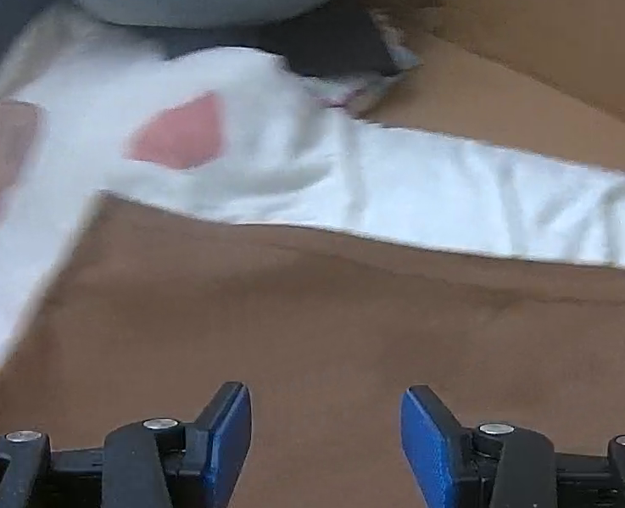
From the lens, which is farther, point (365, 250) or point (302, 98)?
point (302, 98)

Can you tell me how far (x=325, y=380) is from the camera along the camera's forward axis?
335mm

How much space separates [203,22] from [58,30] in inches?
6.28

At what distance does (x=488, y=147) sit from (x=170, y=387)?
27.2 centimetres

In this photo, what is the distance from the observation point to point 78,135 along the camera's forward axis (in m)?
0.457

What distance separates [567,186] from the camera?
39.0 cm

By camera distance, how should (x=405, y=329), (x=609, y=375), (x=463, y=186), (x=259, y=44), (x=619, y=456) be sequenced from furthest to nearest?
1. (x=259, y=44)
2. (x=463, y=186)
3. (x=405, y=329)
4. (x=609, y=375)
5. (x=619, y=456)

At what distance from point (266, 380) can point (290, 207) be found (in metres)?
0.130

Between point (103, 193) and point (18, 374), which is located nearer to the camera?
point (18, 374)

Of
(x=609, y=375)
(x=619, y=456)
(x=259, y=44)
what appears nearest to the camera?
(x=619, y=456)

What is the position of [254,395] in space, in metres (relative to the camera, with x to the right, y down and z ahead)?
(-0.032, 0.077, 0.337)

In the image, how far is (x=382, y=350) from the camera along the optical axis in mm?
340

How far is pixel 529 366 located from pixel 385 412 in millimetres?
80

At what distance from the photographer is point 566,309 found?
333 millimetres

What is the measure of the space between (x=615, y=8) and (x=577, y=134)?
0.347 ft

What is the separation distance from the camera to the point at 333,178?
0.432m

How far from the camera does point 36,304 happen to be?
14.99 inches

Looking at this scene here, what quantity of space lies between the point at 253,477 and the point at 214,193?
200 millimetres

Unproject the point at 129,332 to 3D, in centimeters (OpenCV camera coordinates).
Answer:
(-11.1, 4.7, 36.9)

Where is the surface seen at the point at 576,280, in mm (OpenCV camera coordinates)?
(152, 15, 341)

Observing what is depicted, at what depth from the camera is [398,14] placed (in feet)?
1.948

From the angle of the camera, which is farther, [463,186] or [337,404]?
[463,186]

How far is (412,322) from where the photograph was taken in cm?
34.7
